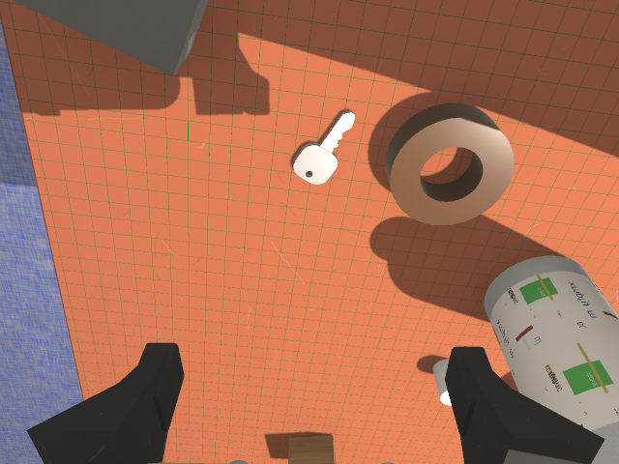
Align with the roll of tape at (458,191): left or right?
right
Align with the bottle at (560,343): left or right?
right
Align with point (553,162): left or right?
right
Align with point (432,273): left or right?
right
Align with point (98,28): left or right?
left
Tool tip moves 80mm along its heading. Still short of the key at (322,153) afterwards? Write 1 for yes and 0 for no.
1
